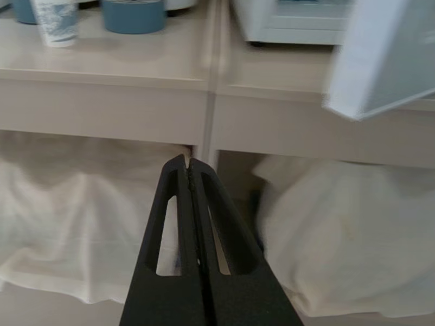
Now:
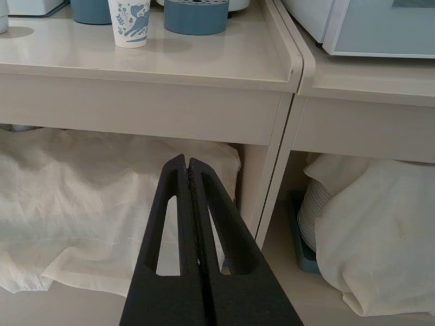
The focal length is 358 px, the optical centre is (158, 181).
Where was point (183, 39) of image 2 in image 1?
[116, 39]
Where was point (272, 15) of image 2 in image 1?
[211, 13]
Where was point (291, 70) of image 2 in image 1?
[204, 69]
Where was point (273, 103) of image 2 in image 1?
[192, 102]
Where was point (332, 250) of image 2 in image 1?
[280, 250]
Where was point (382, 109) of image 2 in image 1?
[299, 108]
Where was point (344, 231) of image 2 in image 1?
[290, 231]
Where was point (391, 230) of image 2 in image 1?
[338, 230]
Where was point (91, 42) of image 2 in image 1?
[24, 42]
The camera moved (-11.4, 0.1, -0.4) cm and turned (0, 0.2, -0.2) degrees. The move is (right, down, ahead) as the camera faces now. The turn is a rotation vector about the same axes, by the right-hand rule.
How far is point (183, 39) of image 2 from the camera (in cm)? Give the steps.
In image 1: (116, 39)
Lens distortion: small
Corrected for the turn = (116, 39) rotated by (0, -0.2, 0.2) degrees = (115, 39)
Shift in x = 115 - 183 = -68 px
Pixels from centre = 115 - 158 = -43 px
Depth = (focal length * move right - pixels from centre * move ahead) / shift = (358 * (-11.4) - (-43) * (-0.4)) / (-68) = (-4081.2 - 17.2) / (-68) = -4098.4 / (-68) = 60.3 cm
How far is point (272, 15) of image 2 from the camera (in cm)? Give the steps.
In image 1: (211, 13)
Lens distortion: small
Corrected for the turn = (211, 13) rotated by (0, -0.2, 0.2) degrees = (210, 13)
Shift in x = 210 - 272 = -62 px
Pixels from centre = 210 - 158 = 52 px
Depth = (focal length * move right - pixels from centre * move ahead) / shift = (358 * (-11.4) - 52 * (-0.4)) / (-62) = (-4081.2 - (-20.8)) / (-62) = -4060.4 / (-62) = 65.5 cm
